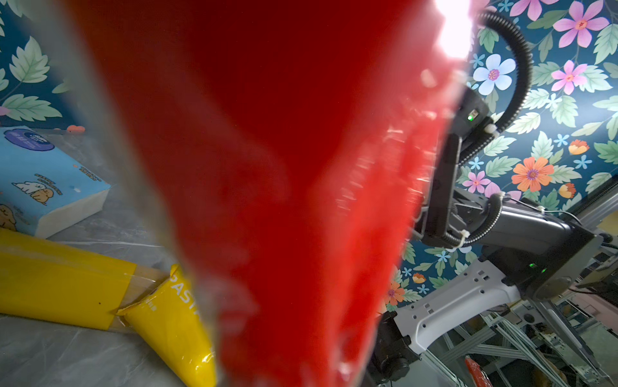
Q1. From this vantage point, how far off is the surface at (93, 299)?
A1. 25.5 centimeters

Q2. Distance of the surface at (552, 147) from the lens?
A2. 55.3 centimeters

Q3. What's the 3D distance the surface at (489, 45) to the surface at (494, 291)?
A3. 55.9 centimeters

Q4. Is it the case that the surface at (150, 279) lies farther from the camera than the surface at (489, 45)?
A4. no

Q5. If you measured straight from the surface at (484, 113) to the surface at (150, 279) with a ruler, what would you get?
A5. 43.9 centimeters

Q6. Does the surface at (501, 57) sit beyond the 30 centimeters mark from the camera?
A6. yes

Q7. Distance of the surface at (494, 291) from the lens?
A7. 34.4 centimeters

